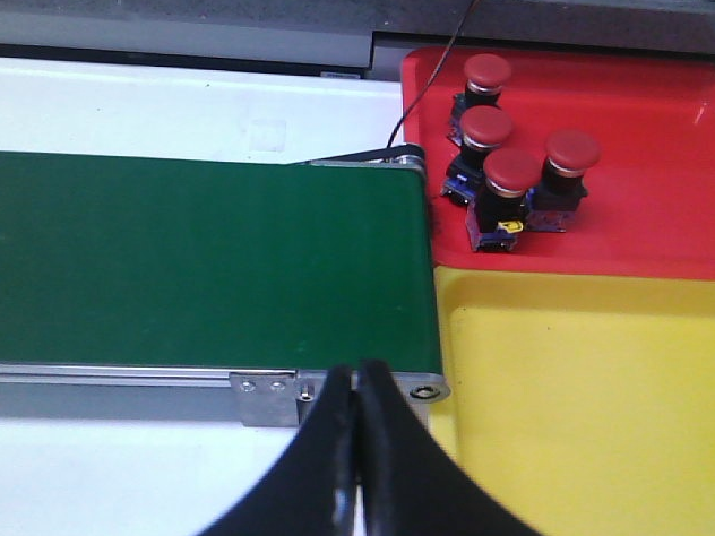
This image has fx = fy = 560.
### Find the distance between the spot at column 88, row 143 and the spot at column 281, row 122. Answer in m. Just the number.
0.162

### Where along the depth axis is the spot at column 172, row 371, counting from the camera (m)? Just the number.
0.284

### Which lies at the greater depth: the spot at column 644, row 85 or the spot at column 149, row 366?
spot at column 644, row 85

